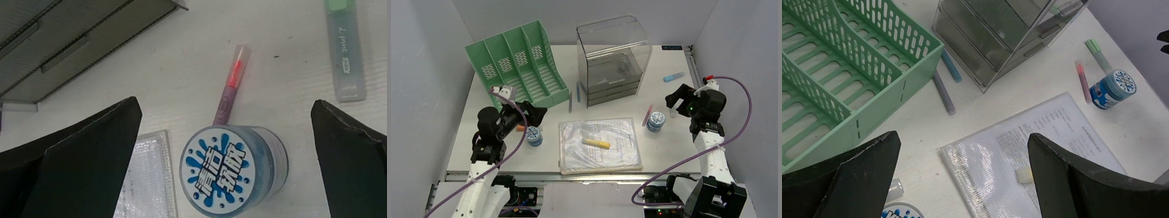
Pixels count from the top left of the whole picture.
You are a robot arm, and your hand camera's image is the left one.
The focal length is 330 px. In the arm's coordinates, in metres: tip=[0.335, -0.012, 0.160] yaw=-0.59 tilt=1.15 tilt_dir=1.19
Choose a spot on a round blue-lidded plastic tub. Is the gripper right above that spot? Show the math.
Round blue-lidded plastic tub: at (235, 170)
Where the gripper would land: (300, 125)
Offset right in the image ≈ -0.030 m
Offset up in the image ≈ -0.033 m
Image right, in the arm's axes = (cos(yaw), sin(yaw)) = (cos(-0.59), sin(-0.59)) = (0.831, -0.556)
Image up, in the arm's axes = (-sin(yaw), cos(yaw)) = (0.556, 0.831)
Move = offset right × image right + offset up × image up = -0.030 × (0.831, -0.556) + (-0.033) × (0.556, 0.831) = (-0.043, -0.011) m
Goal = tip + move = (0.335, -0.012) + (-0.043, -0.011) = (0.292, -0.023) m
Length of the move = √((-0.043)² + (-0.011)²) = 0.044 m
Lined up (within 0.02 m)? 0.044 ≥ 0.02, so no
